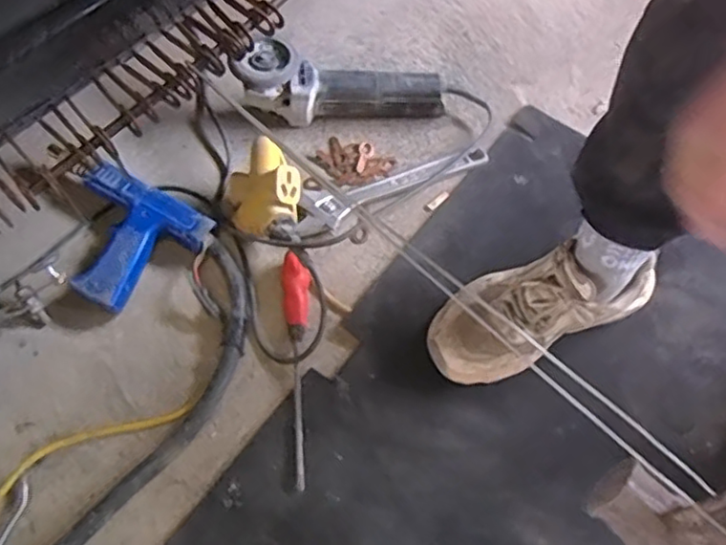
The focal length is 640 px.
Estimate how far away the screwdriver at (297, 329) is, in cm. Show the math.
Opposite edges: (296, 254), (296, 491)
Physical span across the view ≈ 25.3 cm
Span in pixels = 491 - 254 = 237 px
Depth = focal length · physical span / span in pixels = 640 · 25.3 / 237 = 68.3 cm
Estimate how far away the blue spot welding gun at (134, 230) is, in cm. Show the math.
Opposite edges: (80, 175), (209, 243)
Physical span across the view ≈ 16.9 cm
Span in pixels = √((209 - 80)² + (243 - 175)²) = 146 px
Depth = focal length · physical span / span in pixels = 640 · 16.9 / 146 = 74.1 cm
